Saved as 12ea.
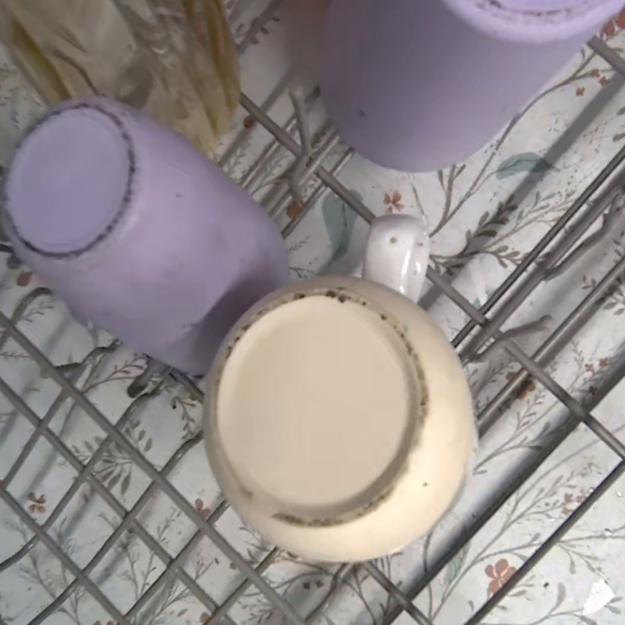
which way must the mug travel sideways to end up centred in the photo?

Right.

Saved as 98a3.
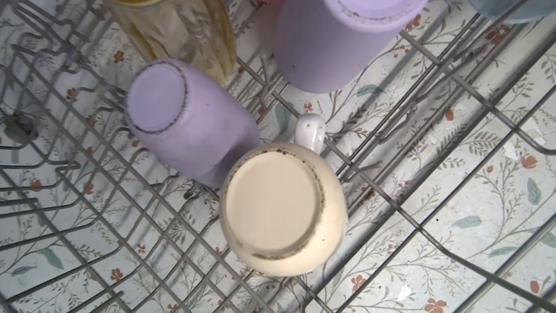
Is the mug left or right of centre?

Left.

